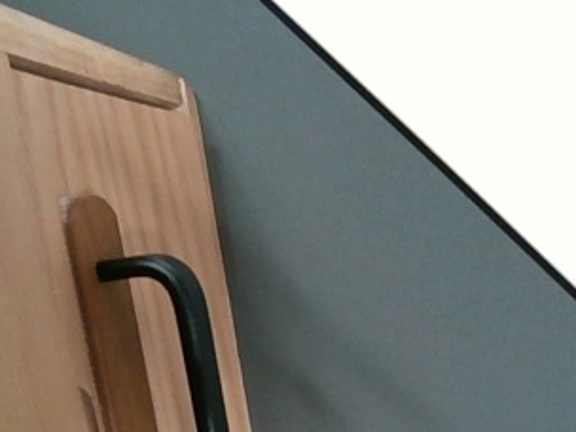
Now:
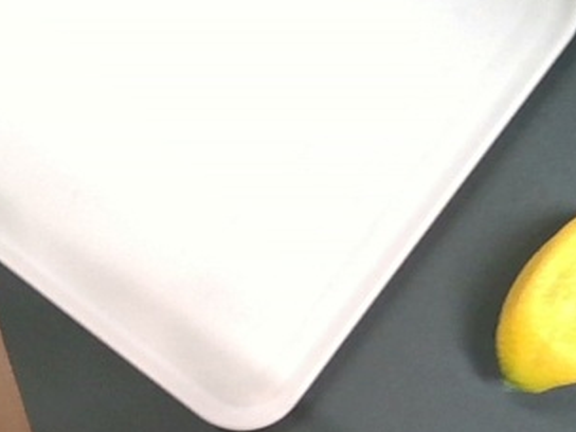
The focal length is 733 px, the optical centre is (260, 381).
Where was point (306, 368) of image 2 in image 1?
out of view
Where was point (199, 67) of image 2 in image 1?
out of view
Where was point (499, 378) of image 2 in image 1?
out of view
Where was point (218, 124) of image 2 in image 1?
out of view
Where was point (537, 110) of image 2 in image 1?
out of view
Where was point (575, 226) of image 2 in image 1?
out of view
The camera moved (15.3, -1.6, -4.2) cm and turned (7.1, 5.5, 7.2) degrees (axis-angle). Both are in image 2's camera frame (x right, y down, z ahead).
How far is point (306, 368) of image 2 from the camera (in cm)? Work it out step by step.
In image 1: out of view, so can't triangulate
Depth by eye ≈ 36.2 cm
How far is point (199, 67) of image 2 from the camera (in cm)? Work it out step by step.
In image 1: out of view, so can't triangulate
Depth by eye ≈ 34.9 cm
